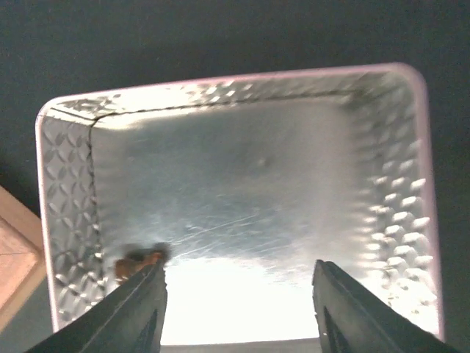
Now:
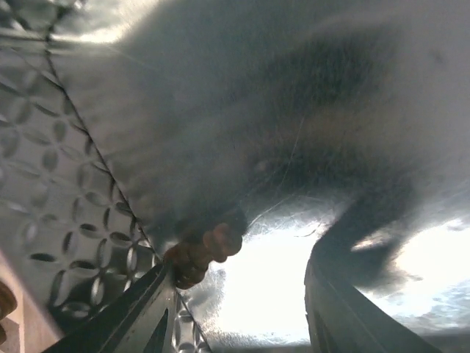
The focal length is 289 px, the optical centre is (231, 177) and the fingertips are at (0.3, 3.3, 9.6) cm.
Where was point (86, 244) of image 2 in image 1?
[75, 243]
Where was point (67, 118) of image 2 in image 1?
[87, 164]
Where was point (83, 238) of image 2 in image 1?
[75, 239]
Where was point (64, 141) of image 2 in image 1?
[82, 178]
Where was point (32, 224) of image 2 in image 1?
[58, 220]
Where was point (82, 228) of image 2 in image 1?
[76, 233]
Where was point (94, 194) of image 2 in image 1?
[86, 215]
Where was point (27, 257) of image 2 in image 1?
[51, 237]
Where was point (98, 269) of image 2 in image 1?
[76, 260]
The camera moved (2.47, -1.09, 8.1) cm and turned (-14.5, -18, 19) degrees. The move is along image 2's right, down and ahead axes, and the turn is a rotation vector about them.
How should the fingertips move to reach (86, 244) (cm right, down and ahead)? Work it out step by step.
Same point in image 1: (75, 243)
Lens distortion: small
Without the rotation = (75, 243) rotated by (14.5, 18, -19) degrees = (195, 194)
Parallax in x = 195 - 86 = 109 px
Pixels from centre = 195 - 231 = -36 px
Depth = (focal length * move right - pixels from centre * move ahead) / parallax = (289 * 2.47 - (-36) * 8.1) / 109 = (713.83 - (-291.6)) / 109 = 1005.43 / 109 = 9.2 cm
Right of the camera = (x - centre x) * depth / focal length = (86 - 231) * 9.2 / 289 = -4.6 cm
Down from the camera = (y - centre y) * depth / focal length = (244 - 177) * 9.2 / 289 = 2.1 cm
Offset = (right, down, depth) - fingertips = (-4.6, 2.1, 9.2) - (0.3, 3.3, 9.6) = (-4.9, -1.2, -0.4) cm
Between the fingers? maybe
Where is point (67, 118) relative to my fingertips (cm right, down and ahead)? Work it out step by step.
Same point in image 1: (87, 164)
Lens distortion: small
Without the rotation = (87, 164) rotated by (14.5, 18, -19) degrees = (176, 125)
Parallax in x = 176 - 67 = 109 px
Pixels from centre = 176 - 231 = -55 px
Depth = (focal length * move right - pixels from centre * move ahead) / parallax = (289 * 2.47 - (-55) * 8.1) / 109 = (713.83 - (-445.5)) / 109 = 1159.33 / 109 = 10.6 cm
Right of the camera = (x - centre x) * depth / focal length = (67 - 231) * 10.6 / 289 = -6.0 cm
Down from the camera = (y - centre y) * depth / focal length = (118 - 177) * 10.6 / 289 = -2.2 cm
Offset = (right, down, depth) - fingertips = (-6.0, -2.2, 10.6) - (0.3, 3.3, 9.6) = (-6.3, -5.5, 1.0) cm
Between the fingers? no
